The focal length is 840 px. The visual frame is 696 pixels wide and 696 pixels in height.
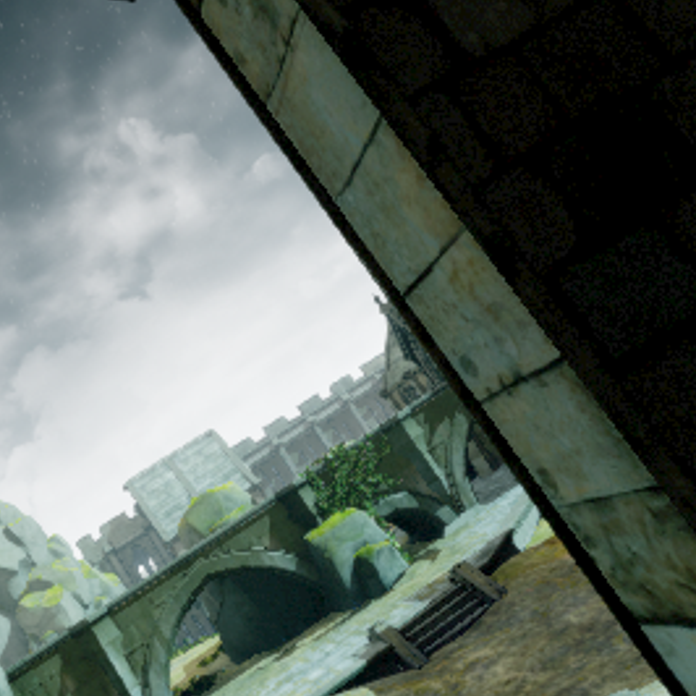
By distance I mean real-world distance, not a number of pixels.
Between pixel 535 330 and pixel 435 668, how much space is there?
64.7 ft

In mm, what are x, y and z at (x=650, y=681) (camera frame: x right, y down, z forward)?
(4819, 5491, 14722)

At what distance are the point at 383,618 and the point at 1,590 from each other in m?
42.5

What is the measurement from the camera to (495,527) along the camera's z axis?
97.2ft

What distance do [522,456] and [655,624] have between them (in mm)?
849

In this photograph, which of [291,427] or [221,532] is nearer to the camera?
[221,532]

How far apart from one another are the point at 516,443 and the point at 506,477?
3637 cm

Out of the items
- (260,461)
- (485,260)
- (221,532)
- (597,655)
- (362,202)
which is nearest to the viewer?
(485,260)

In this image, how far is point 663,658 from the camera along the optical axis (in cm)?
383

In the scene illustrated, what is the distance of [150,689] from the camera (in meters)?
29.6

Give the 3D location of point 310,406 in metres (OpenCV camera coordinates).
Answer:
(-3.84, 5.42, 76.78)

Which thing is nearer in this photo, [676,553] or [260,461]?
[676,553]

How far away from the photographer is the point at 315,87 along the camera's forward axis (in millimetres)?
3658

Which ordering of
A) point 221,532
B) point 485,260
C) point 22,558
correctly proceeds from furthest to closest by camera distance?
1. point 22,558
2. point 221,532
3. point 485,260

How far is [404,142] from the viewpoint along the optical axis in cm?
327

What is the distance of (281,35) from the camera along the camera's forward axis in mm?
3657

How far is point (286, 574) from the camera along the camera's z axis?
3220cm

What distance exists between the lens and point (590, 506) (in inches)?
144

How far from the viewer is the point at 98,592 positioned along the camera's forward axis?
60443 mm

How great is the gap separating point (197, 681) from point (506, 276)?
1349 inches

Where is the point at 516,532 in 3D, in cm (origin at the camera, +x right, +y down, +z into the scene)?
(528, 605, 2859)

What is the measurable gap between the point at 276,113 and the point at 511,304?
1.56 m

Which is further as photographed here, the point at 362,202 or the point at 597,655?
the point at 597,655
